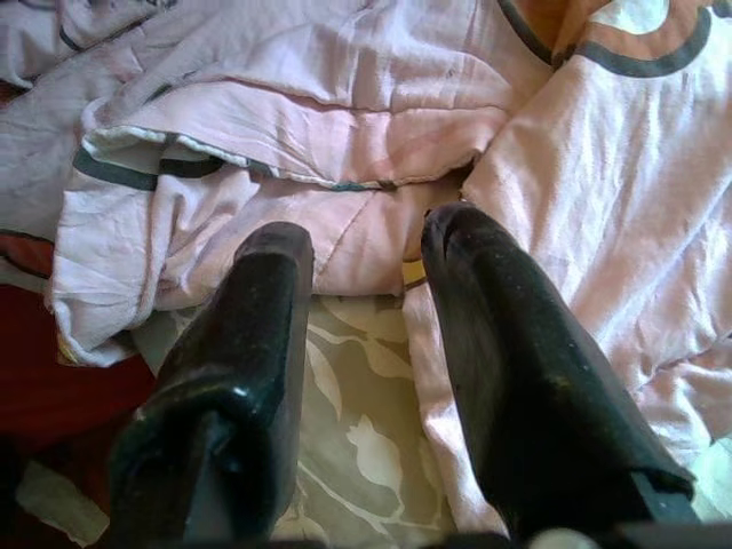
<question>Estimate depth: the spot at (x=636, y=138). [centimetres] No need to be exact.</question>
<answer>24 cm.</answer>
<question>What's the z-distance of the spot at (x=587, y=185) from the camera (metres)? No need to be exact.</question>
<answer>0.24 m.</answer>
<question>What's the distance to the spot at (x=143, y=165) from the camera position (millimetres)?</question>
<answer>257 mm.</answer>
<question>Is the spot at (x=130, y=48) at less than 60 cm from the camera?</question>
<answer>Yes.</answer>
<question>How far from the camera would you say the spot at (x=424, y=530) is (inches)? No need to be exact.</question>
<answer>9 in.</answer>
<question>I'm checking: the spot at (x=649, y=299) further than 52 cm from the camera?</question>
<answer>No.</answer>
